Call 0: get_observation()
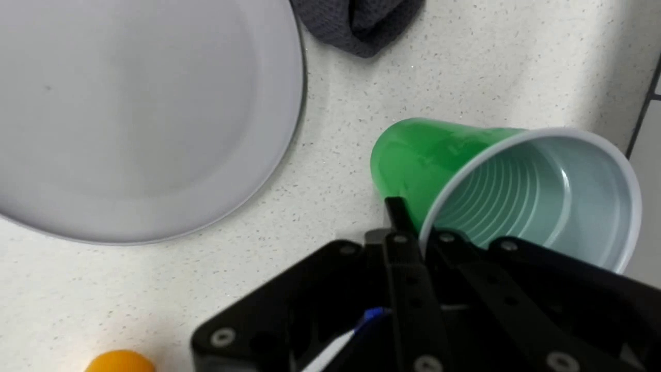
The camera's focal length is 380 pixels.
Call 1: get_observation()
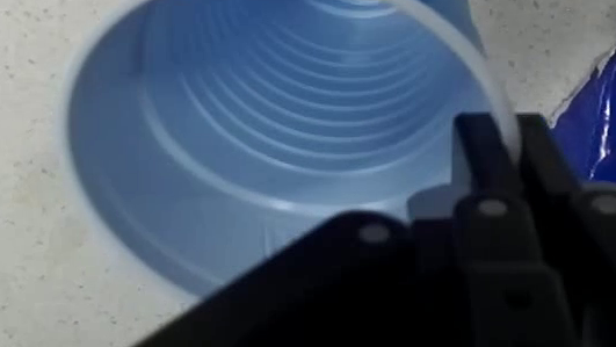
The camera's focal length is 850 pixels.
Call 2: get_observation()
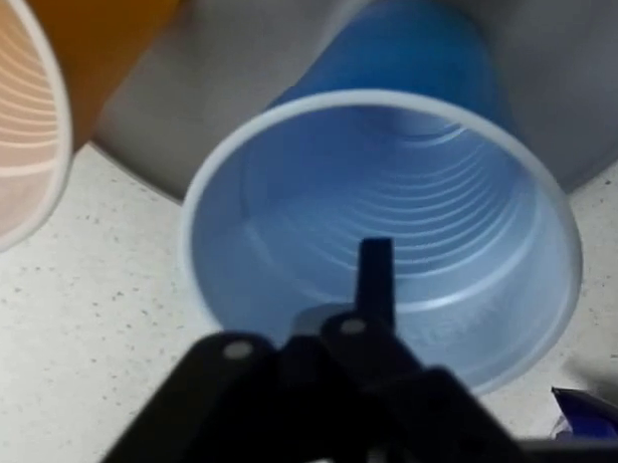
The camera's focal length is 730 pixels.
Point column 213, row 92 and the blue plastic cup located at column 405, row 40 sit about 11.5 cm from each other.
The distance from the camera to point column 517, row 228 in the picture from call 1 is 11.7 cm.
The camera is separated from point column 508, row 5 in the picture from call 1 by 33.7 cm.
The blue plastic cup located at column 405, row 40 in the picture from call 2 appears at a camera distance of 18.7 cm.
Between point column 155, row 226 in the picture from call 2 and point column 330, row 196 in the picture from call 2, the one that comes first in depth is point column 330, row 196 in the picture from call 2.
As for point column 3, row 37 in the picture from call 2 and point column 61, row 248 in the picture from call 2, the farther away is point column 61, row 248 in the picture from call 2.
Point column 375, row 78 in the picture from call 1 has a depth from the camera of 23.7 cm.
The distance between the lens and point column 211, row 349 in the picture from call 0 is 8.1 cm.
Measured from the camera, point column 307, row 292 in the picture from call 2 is 21.0 cm away.
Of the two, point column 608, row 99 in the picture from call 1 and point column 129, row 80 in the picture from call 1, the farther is point column 608, row 99 in the picture from call 1.
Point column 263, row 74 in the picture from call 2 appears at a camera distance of 27.6 cm.
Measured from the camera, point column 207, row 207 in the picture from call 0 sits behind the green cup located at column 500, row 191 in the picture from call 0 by 10.6 cm.
